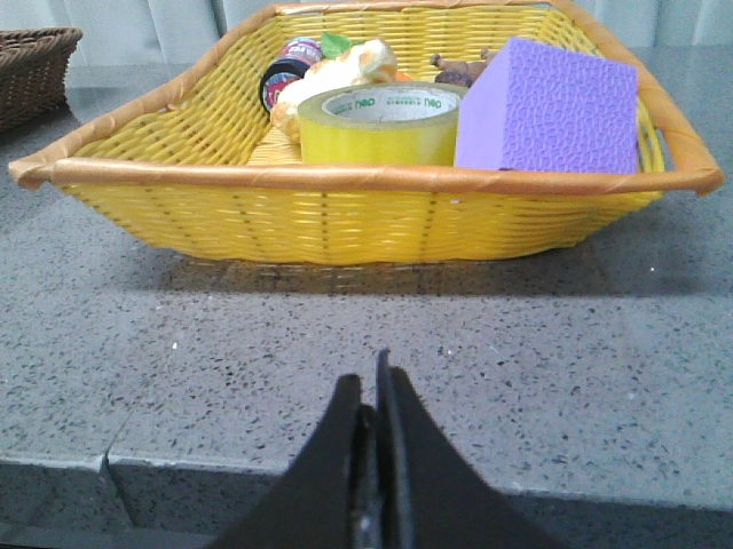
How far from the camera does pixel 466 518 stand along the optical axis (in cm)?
6.6

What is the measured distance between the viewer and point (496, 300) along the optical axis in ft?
0.84

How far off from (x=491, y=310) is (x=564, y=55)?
114mm

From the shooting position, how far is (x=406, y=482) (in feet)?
0.24

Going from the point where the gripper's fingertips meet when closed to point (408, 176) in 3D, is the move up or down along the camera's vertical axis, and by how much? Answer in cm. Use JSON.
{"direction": "up", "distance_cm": 6.7}

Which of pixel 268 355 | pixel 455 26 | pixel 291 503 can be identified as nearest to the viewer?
pixel 291 503

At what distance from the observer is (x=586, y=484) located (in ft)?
0.57

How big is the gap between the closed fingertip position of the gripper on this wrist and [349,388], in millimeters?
17

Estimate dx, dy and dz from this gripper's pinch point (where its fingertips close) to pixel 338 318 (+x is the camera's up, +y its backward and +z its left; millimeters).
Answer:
(6, -136, 14)

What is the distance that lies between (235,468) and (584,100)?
7.90 inches

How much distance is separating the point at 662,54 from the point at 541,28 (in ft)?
0.70

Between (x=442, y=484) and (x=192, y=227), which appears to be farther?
(x=192, y=227)

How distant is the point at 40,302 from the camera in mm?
278

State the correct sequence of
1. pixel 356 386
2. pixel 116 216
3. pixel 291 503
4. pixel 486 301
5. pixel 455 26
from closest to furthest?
pixel 291 503, pixel 356 386, pixel 486 301, pixel 116 216, pixel 455 26

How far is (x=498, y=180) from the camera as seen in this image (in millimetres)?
226

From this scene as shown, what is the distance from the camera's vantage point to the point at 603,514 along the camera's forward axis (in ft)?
0.56

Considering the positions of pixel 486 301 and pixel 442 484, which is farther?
pixel 486 301

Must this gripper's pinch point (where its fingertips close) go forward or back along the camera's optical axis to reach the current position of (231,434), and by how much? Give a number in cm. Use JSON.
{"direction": "forward", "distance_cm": 8.2}

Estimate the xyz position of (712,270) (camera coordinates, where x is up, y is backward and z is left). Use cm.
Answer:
(-0.4, -26.7, -16.4)

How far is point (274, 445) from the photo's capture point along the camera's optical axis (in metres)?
0.19

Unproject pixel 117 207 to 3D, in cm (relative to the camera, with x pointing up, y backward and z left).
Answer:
(2.6, -27.1, 11.7)

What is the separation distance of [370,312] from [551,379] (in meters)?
0.08

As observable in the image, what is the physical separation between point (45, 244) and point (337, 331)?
19.9cm

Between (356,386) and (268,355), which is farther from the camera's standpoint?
(268,355)

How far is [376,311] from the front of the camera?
255mm

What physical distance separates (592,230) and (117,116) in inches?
10.24

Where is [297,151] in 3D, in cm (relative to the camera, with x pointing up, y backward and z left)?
(8.0, -40.9, 4.7)
